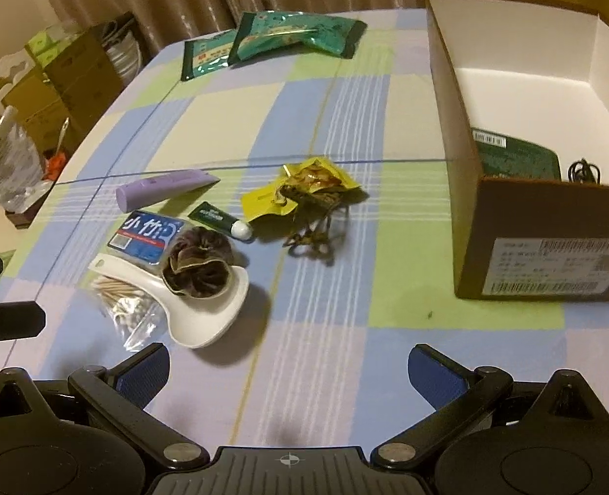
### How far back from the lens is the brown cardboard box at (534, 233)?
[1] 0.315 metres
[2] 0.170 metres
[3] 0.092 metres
[2] 0.170 metres

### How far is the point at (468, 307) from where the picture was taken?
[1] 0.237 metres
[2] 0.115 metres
[1] 0.237 metres

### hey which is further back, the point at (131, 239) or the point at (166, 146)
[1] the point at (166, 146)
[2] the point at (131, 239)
[1] the point at (166, 146)

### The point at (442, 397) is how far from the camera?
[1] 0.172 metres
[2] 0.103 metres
[2] 0.103 metres

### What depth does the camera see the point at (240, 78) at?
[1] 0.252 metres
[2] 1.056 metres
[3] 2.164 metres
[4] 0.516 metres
[4] 0.516 metres

